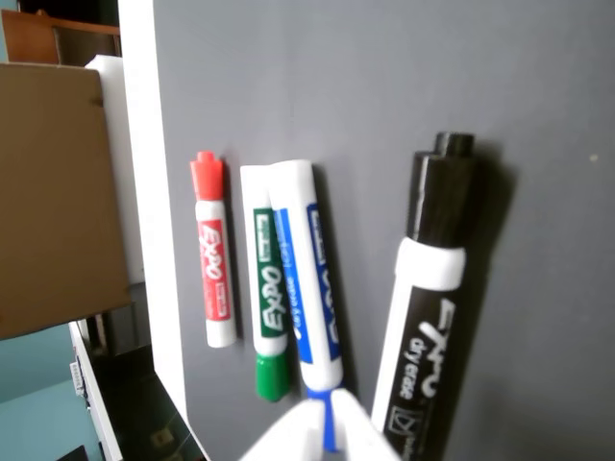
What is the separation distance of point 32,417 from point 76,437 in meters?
0.66

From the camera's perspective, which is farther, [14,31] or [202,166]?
[14,31]

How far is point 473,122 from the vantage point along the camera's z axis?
0.294 ft

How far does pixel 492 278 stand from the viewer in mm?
92

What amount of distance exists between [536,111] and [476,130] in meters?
0.01

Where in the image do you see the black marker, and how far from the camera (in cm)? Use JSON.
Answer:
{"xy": [430, 307], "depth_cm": 9.0}

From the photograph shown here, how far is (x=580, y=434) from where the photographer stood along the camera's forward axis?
80mm

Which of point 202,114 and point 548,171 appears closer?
point 548,171

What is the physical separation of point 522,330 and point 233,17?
0.634 ft

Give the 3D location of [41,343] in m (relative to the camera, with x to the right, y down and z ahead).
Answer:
(-2.974, 1.215, 3.733)

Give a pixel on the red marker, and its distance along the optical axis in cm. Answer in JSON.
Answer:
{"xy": [213, 259], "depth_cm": 21.1}

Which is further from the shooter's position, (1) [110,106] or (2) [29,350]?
(2) [29,350]

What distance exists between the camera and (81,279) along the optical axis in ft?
2.12

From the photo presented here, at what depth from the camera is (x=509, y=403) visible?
0.306 ft

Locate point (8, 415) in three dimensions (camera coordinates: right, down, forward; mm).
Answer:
(-3178, 1921, 3448)

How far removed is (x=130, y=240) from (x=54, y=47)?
2103mm

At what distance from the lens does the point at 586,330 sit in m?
0.08

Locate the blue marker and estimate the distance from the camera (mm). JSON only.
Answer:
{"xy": [309, 278], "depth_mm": 134}

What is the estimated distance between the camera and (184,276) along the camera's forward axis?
12.22 inches

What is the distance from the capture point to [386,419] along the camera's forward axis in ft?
0.35

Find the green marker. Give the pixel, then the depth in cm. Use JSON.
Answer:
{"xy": [264, 298], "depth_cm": 16.3}
